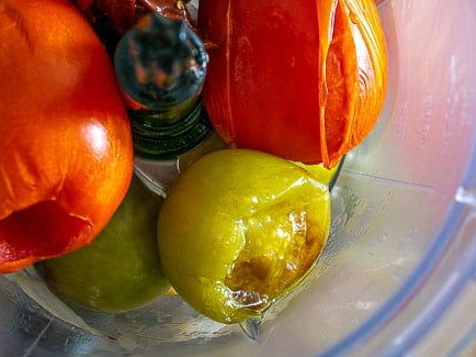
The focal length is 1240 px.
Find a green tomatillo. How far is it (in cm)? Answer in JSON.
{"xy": [240, 231], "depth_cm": 32.4}
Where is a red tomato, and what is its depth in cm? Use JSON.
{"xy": [8, 125], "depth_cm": 29.6}
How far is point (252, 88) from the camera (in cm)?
33.6
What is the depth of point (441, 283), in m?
0.317
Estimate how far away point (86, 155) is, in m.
0.303
